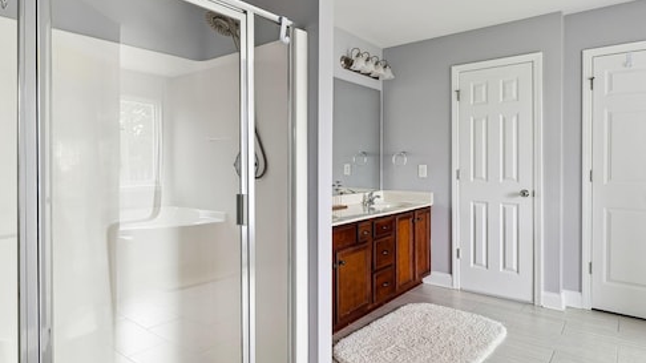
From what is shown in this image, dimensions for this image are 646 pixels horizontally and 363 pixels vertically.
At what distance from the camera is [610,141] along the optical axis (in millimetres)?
3324

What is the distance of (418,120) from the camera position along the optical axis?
4153 mm

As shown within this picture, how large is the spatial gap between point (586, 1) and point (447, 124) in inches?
57.3

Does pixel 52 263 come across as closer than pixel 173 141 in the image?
Yes

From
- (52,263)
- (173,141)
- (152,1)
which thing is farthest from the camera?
(173,141)

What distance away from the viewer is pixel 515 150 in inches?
143

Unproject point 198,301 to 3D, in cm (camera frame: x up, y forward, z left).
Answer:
(-63, 205, 66)

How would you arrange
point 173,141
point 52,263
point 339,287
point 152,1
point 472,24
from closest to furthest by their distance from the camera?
point 52,263, point 152,1, point 173,141, point 339,287, point 472,24

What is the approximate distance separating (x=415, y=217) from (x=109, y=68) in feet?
9.44

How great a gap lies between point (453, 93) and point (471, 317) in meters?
2.06

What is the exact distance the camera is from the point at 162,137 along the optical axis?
1805mm

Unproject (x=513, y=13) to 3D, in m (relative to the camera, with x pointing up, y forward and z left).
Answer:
(1.46, 3.41, -1.64)

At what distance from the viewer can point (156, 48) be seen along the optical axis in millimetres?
1775

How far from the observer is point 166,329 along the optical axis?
1.99 m

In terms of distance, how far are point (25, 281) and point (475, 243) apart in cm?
364

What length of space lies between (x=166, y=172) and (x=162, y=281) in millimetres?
604

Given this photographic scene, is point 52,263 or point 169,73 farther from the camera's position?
point 169,73

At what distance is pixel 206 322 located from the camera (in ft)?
6.64

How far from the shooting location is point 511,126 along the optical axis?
3.65 meters

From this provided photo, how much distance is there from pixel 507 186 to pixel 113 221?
10.7ft

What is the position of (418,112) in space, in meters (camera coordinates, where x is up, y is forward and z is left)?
(0.74, 4.15, -0.99)

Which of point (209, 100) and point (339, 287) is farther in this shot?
point (339, 287)

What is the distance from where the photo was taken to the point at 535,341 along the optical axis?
2.85 m
